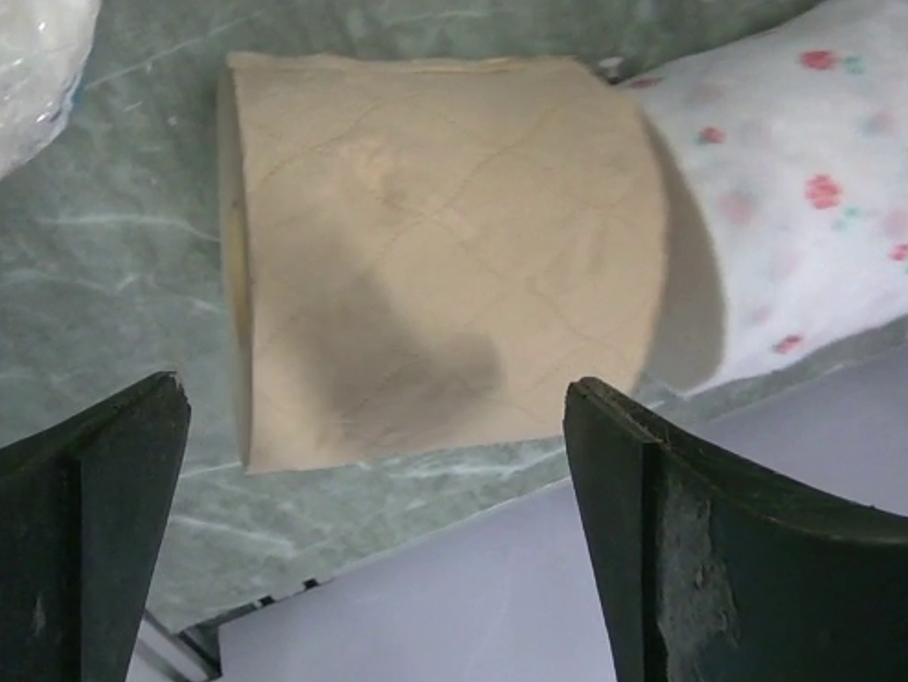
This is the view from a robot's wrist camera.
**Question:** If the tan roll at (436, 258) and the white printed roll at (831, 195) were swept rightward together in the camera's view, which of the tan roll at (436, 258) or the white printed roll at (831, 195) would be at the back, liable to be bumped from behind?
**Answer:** the tan roll

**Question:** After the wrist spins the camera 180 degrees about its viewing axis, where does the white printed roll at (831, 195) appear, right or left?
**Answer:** left

